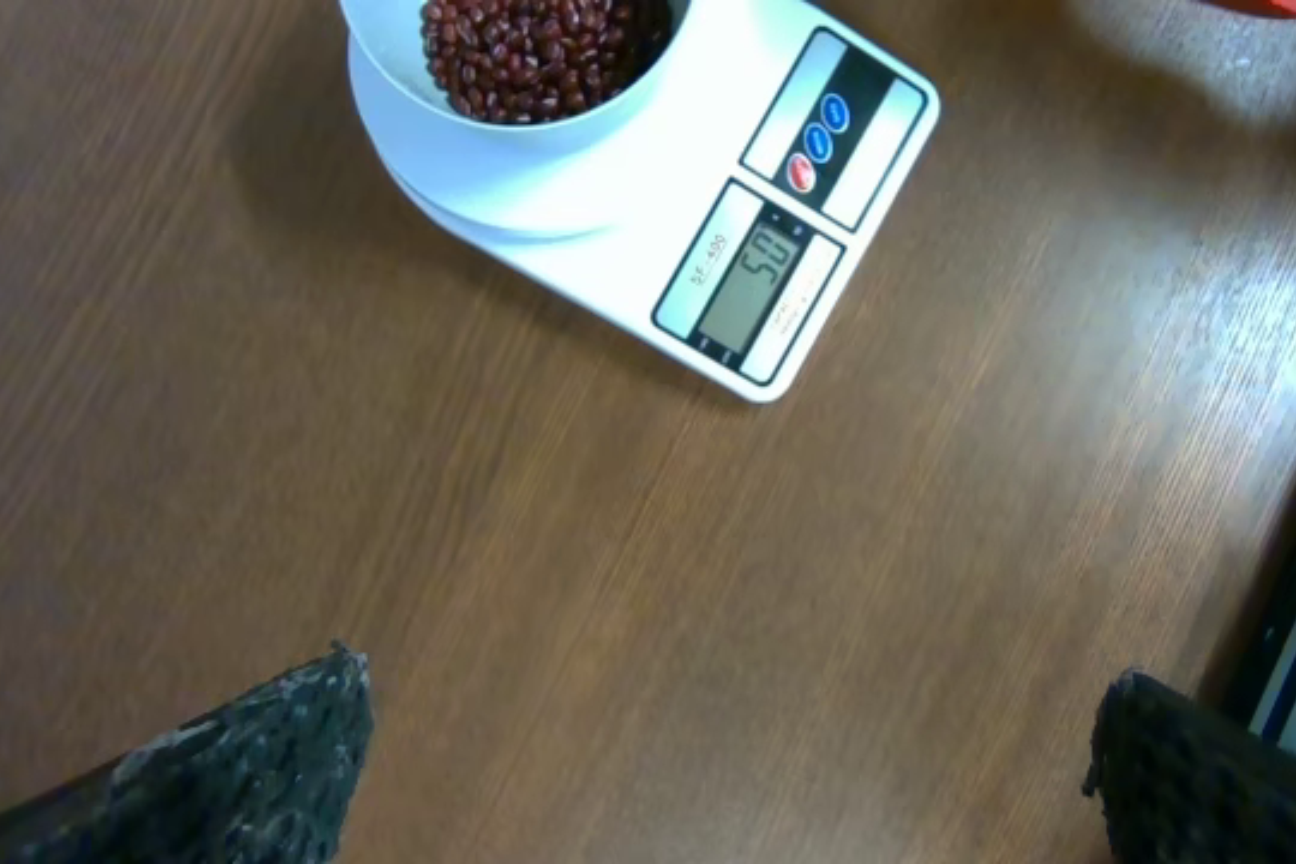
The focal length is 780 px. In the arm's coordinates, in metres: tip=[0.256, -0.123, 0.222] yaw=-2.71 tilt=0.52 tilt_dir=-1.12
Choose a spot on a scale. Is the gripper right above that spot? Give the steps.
Scale: at (692, 224)
Going straight down, the gripper lands at: (747, 549)
Gap right in the picture: about -0.023 m
Gap up in the picture: about 0.132 m
Picture right, in the arm's axes = (cos(yaw), sin(yaw)) = (cos(-2.71), sin(-2.71)) = (-0.908, -0.418)
Picture up, in the arm's axes = (-sin(yaw), cos(yaw)) = (0.418, -0.908)
Move = gap right * picture right + gap up * picture up = -0.023 * (-0.908, -0.418) + 0.132 * (0.418, -0.908) = (0.076, -0.110) m
Goal = tip + move = (0.256, -0.123) + (0.076, -0.110) = (0.332, -0.233) m
Length of the move = sqrt(0.076^2 + (-0.110)^2) = 0.134 m
Lined up (within 0.02 m)? 0.134 >= 0.02, so no
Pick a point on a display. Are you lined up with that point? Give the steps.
Display: at (769, 255)
Going straight down, the gripper lands at: (747, 549)
Gap right in the picture: about 0.008 m
Gap up in the picture: about 0.121 m
Picture right, in the arm's axes = (cos(yaw), sin(yaw)) = (cos(-2.71), sin(-2.71)) = (-0.908, -0.418)
Picture up, in the arm's axes = (-sin(yaw), cos(yaw)) = (0.418, -0.908)
Move = gap right * picture right + gap up * picture up = 0.008 * (-0.908, -0.418) + 0.121 * (0.418, -0.908) = (0.043, -0.113) m
Goal = tip + move = (0.256, -0.123) + (0.043, -0.113) = (0.299, -0.236) m
Length of the move = sqrt(0.043^2 + (-0.113)^2) = 0.121 m
Lined up (within 0.02 m)? 0.121 >= 0.02, so no
